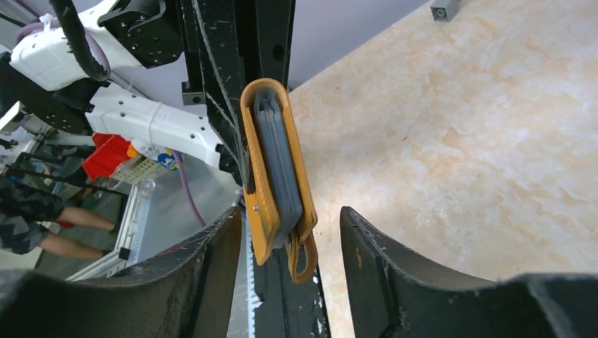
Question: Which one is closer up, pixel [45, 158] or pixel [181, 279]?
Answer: pixel [181, 279]

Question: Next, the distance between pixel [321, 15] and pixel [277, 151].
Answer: 611mm

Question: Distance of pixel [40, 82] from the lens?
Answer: 368mm

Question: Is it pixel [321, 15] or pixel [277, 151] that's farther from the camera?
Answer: pixel [321, 15]

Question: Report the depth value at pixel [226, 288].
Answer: 108mm

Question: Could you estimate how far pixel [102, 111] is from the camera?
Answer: 421mm

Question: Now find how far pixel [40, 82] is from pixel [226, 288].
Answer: 418mm

